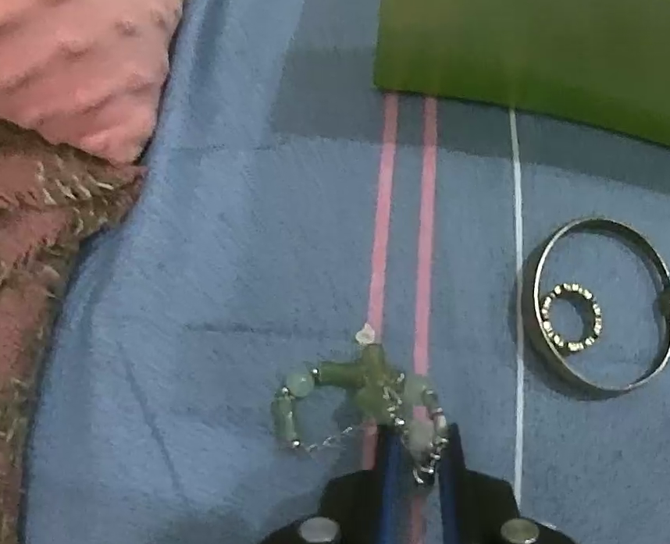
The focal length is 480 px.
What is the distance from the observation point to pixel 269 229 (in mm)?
152

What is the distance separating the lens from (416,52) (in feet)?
0.478

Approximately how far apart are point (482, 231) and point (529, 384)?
51mm

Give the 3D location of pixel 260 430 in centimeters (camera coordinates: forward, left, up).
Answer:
(13.2, 2.2, -4.5)

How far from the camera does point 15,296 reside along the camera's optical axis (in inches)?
4.92

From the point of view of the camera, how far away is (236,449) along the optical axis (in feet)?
0.429

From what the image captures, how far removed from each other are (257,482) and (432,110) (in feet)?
0.450

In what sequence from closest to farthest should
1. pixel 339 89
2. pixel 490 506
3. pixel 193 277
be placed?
pixel 490 506 → pixel 193 277 → pixel 339 89

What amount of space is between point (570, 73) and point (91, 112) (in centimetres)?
15.6

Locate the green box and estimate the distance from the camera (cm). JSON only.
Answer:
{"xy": [610, 46], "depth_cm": 12.0}

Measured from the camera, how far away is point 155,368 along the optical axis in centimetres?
13.8

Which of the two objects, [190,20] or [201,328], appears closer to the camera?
[201,328]

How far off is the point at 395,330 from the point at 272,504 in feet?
0.206

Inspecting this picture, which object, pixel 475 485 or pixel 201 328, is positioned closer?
pixel 475 485

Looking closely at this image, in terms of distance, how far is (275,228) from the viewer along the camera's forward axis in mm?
152

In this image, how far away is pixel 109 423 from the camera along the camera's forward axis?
0.134 m

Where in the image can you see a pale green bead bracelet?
(336, 378)

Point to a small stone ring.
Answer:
(571, 288)

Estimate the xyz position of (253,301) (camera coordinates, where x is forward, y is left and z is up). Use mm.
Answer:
(145, 25, -9)

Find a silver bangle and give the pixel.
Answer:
(601, 389)

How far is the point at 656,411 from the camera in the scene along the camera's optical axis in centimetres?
12.8
